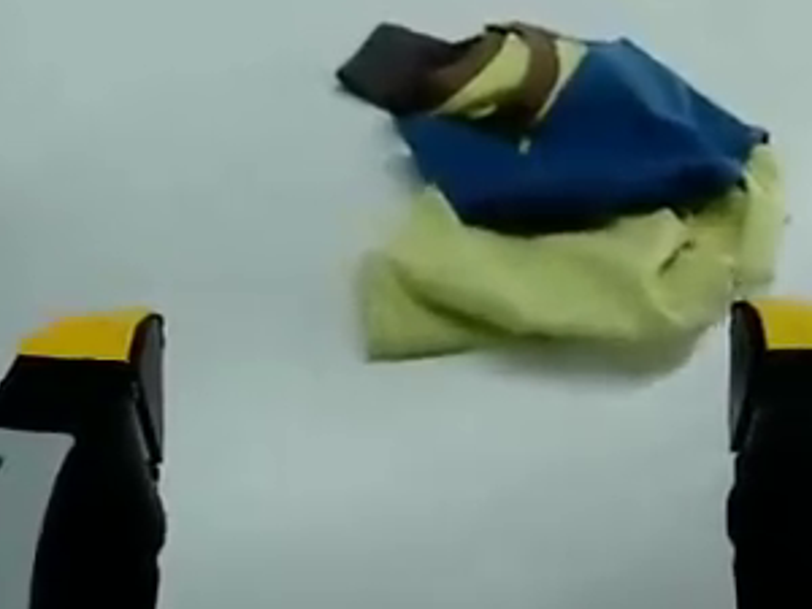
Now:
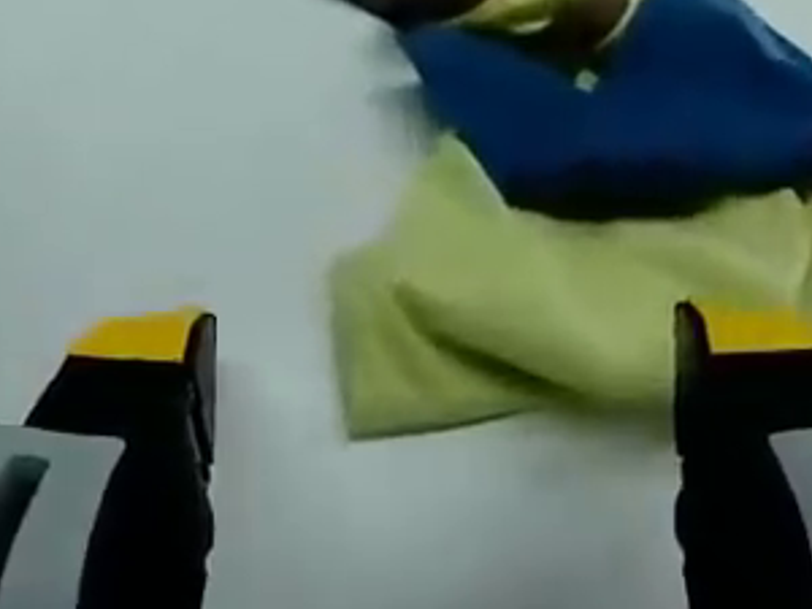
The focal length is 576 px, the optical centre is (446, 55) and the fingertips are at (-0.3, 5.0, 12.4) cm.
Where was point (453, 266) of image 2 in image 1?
[432, 260]
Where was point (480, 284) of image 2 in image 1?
[449, 269]
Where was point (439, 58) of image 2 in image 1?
[423, 137]
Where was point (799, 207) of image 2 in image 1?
[676, 221]
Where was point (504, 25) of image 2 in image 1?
[466, 112]
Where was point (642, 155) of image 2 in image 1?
[555, 190]
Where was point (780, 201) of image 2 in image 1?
[660, 218]
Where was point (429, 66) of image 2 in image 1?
[416, 143]
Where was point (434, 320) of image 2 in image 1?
[421, 290]
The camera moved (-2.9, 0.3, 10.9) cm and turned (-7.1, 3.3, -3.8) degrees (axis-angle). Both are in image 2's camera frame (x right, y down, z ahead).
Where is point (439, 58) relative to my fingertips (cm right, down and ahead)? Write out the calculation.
Same point in image 1: (423, 137)
Lens distortion: small
Without the rotation = (423, 137) rotated by (7.1, -3.3, 3.8) degrees = (387, 63)
Shift in x = 387 - 439 = -52 px
Pixels from centre = 387 - 446 = -59 px
Depth = (focal length * move right - pixels from centre * move ahead) / shift = (576 * (-2.9) - (-59) * 10.9) / (-52) = (-1670.4 - (-643.1)) / (-52) = -1027.3 / (-52) = 19.8 cm
Right of the camera = (x - centre x) * depth / focal length = (439 - 446) * 19.8 / 576 = -0.2 cm
Down from the camera = (y - centre y) * depth / focal length = (58 - 55) * 19.8 / 576 = 0.1 cm
Offset = (right, down, depth) - fingertips = (-0.2, 0.1, 19.8) - (-0.3, 5.0, 12.4) = (0.1, -4.9, 7.4) cm
Between the fingers? no
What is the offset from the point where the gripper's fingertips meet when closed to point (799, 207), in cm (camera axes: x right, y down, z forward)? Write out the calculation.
Same point in image 1: (676, 221)
Lens distortion: too large to triangulate
Depth by eye ≈ 17.0 cm
Right of the camera ≈ 12.5 cm
Down from the camera ≈ 5.3 cm
Offset = (right, down, depth) - fingertips = (12.5, 5.3, 17.0) - (-0.3, 5.0, 12.4) = (12.8, 0.3, 4.6) cm
Between the fingers? no
